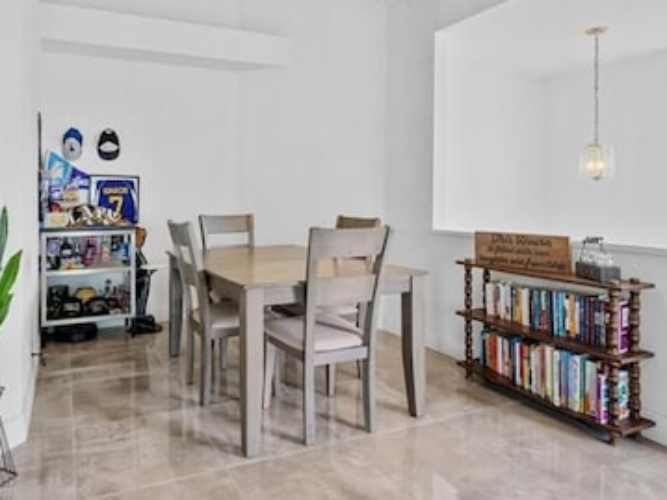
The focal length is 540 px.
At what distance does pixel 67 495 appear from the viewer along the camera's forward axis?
2.02m

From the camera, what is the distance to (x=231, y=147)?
4.90 m

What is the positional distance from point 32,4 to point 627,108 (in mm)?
5155

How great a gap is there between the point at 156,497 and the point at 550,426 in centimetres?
196

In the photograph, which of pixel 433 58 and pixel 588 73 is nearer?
pixel 433 58

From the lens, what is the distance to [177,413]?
2822 mm

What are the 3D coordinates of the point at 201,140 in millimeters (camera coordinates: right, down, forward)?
(-1214, -1008, 4720)

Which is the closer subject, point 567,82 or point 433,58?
point 433,58

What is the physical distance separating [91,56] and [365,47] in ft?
7.49

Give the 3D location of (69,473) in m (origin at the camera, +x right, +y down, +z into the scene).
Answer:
(-1.10, 0.92, 2.17)

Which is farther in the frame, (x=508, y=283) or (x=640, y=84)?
(x=640, y=84)

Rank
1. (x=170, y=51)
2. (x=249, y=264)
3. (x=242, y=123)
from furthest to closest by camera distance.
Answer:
(x=242, y=123) → (x=170, y=51) → (x=249, y=264)

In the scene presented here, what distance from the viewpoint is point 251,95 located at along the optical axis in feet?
15.8

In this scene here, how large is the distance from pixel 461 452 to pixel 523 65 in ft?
12.7

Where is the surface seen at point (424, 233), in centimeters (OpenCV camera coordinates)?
(65, -15, 424)

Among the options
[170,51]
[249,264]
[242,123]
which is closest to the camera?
[249,264]

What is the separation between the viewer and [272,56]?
454 centimetres

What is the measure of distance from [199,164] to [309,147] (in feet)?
3.31

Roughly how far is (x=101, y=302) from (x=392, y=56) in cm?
311

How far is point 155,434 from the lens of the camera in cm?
258

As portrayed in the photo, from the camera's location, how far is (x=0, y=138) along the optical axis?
2128 mm

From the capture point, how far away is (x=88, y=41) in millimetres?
3671

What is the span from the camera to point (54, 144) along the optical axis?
13.1 feet
